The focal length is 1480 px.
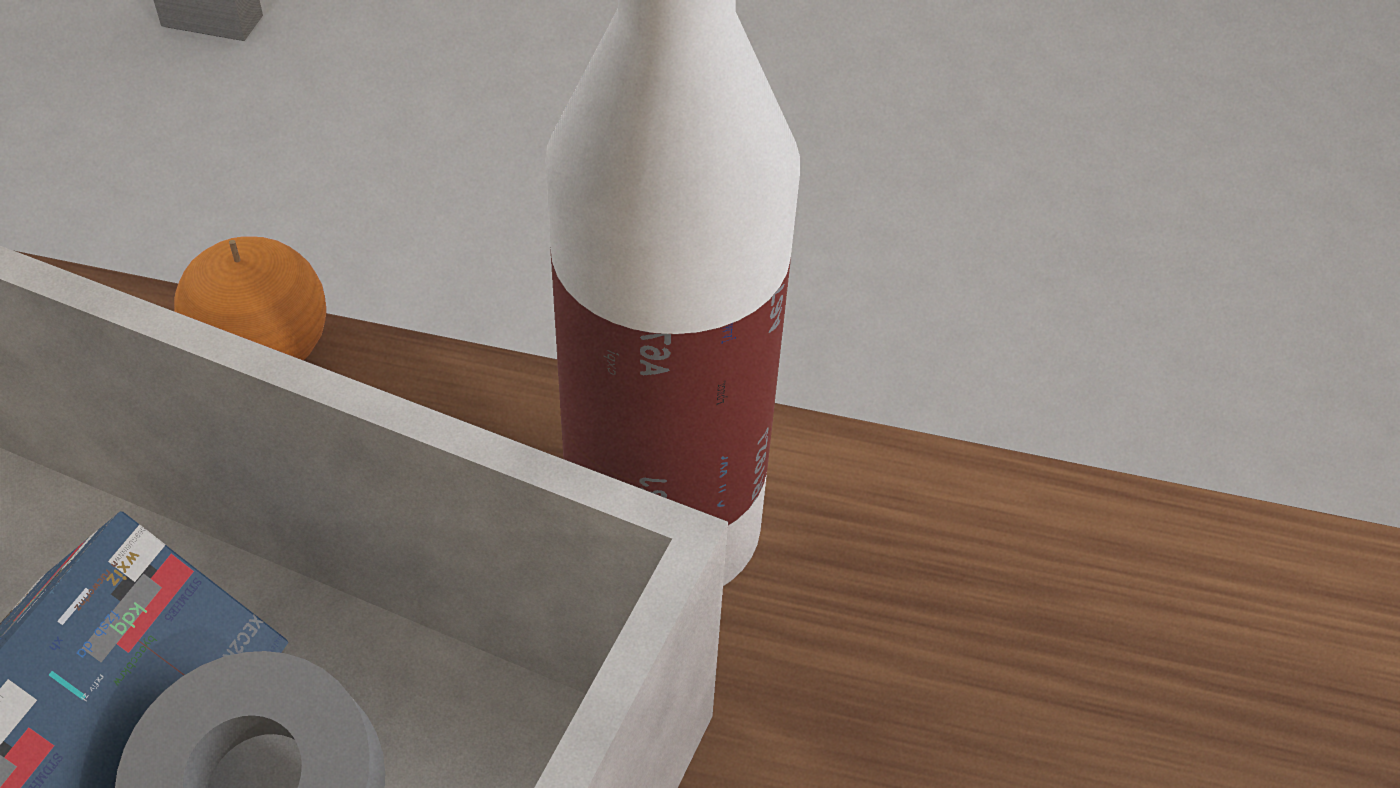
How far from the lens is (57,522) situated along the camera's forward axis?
0.568 metres

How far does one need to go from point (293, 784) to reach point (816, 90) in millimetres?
1869

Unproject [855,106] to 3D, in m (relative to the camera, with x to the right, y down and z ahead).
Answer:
(0.234, -0.433, 2.224)

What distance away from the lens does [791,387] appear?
73.24 inches

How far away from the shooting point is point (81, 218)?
6.610 ft

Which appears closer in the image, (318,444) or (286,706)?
(286,706)

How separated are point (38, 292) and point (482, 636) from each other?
190 millimetres

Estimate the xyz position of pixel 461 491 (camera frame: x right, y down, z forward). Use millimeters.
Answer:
(-75, 31, 463)

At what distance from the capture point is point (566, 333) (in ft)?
1.542

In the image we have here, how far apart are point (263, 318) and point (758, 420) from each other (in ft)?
0.701

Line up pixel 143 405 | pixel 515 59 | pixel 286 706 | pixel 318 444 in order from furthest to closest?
pixel 515 59 > pixel 143 405 > pixel 318 444 > pixel 286 706

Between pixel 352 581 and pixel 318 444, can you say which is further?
pixel 352 581

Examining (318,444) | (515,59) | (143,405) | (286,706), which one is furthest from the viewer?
(515,59)

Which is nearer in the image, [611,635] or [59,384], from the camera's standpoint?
[611,635]

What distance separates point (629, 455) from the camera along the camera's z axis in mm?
491

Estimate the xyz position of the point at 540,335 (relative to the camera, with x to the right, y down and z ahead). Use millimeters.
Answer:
(-206, -75, 1903)

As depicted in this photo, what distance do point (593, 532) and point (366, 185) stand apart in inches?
67.70

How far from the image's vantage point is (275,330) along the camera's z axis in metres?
0.587

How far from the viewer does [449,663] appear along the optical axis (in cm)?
53.4

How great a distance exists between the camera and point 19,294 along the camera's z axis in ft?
1.613

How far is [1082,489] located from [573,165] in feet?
0.923

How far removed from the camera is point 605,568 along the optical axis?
459mm

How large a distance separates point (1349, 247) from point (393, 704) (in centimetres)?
186.8
